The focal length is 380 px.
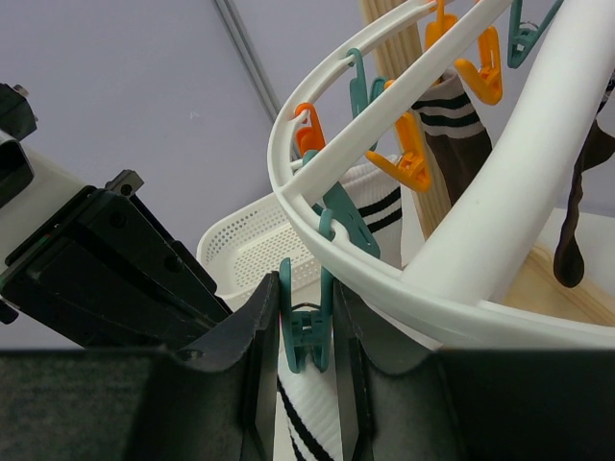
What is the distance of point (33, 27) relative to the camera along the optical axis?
23.23 inches

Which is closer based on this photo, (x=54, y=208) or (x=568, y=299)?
(x=54, y=208)

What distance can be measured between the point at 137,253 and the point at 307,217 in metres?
0.087

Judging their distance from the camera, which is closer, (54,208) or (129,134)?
(54,208)

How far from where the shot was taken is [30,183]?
0.518 ft

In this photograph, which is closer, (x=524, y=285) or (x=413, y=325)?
(x=413, y=325)

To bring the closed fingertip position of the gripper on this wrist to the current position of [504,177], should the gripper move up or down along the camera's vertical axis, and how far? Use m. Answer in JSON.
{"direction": "up", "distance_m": 0.036}

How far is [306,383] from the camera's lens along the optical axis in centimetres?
16.5

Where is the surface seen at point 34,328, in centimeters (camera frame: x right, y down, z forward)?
(-51.9, 17.7, 69.6)

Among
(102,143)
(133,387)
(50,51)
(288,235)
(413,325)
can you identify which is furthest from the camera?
(288,235)

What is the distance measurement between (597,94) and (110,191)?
193mm

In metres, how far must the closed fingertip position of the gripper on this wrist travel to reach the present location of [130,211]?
0.090

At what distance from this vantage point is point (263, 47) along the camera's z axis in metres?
0.831

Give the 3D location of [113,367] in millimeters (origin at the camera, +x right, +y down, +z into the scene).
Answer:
(-18, 12, 33)

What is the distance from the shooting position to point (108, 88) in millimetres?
688

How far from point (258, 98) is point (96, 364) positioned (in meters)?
0.972

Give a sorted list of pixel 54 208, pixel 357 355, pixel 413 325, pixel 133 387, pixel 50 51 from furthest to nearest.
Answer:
pixel 50 51
pixel 54 208
pixel 413 325
pixel 357 355
pixel 133 387

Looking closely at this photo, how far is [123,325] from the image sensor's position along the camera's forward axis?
0.168 meters

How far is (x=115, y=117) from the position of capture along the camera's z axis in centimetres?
71.0

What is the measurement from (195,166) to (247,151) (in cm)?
15.0

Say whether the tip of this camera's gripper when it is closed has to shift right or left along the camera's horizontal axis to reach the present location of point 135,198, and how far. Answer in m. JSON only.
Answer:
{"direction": "left", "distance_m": 0.087}

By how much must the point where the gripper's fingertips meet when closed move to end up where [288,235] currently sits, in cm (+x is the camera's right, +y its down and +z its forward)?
(-4.9, -1.7, 70.2)

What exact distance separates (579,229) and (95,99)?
86.8 centimetres

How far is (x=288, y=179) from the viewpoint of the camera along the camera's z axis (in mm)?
164

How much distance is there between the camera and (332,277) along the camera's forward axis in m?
0.135

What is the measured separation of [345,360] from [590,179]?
66.0 cm

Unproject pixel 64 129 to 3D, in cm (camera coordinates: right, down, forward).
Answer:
(-43.5, -18.6, 65.6)
